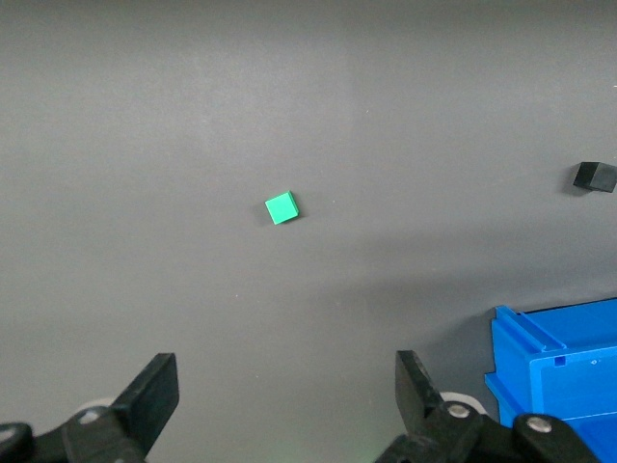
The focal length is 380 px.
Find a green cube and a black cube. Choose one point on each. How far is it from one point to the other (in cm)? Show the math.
Green cube: pixel (281, 207), depth ≈ 55.1 cm
Black cube: pixel (594, 177), depth ≈ 50.6 cm
Gap across the image ≈ 43.4 cm
Depth gap = 55.1 - 50.6 = 4.5 cm
Total distance = sqrt(gap across the image^2 + depth gap^2) = sqrt(43.4^2 + 4.5^2) = 43.6 cm
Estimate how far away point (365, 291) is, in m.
0.584
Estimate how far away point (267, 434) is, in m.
0.639
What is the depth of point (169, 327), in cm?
60.2
